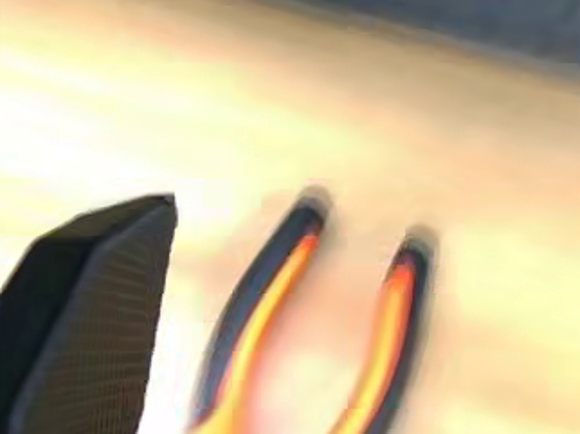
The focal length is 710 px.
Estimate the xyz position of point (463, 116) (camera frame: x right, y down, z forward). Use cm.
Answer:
(6.0, -3.5, 24.0)

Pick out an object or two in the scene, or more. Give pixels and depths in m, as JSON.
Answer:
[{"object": "pliers", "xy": [368, 400], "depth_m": 0.194}]

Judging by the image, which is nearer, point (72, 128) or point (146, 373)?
point (146, 373)

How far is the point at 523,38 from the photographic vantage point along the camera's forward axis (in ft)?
0.851

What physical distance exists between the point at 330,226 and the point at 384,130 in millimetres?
40

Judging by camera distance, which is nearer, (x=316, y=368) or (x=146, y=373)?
(x=146, y=373)

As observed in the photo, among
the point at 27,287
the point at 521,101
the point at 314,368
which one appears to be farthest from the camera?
the point at 521,101

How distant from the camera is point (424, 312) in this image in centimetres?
20.7

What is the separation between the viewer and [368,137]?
23.3 centimetres

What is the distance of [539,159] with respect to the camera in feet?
0.772

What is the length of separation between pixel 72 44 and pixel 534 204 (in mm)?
162

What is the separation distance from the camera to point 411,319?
0.205 meters

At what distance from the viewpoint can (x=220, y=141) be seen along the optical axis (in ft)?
0.749

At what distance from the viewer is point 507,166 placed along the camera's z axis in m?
0.234

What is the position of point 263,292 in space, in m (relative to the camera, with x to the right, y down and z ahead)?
(-0.007, 0.020, 0.200)

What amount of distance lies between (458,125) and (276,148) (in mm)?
63

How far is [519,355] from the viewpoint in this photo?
0.669 ft

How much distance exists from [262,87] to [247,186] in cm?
3.8
